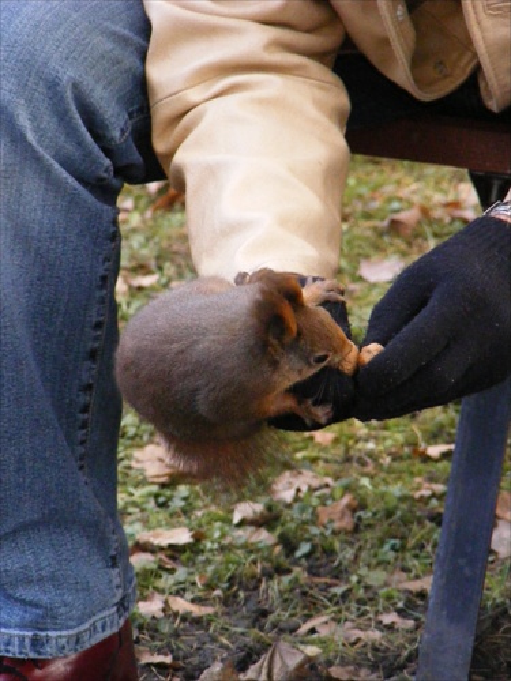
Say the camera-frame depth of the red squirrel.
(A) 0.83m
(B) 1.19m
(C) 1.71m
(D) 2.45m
B
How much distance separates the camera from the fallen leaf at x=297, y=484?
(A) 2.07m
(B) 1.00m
A
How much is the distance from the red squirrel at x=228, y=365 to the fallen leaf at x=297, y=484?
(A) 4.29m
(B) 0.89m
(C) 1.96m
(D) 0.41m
B
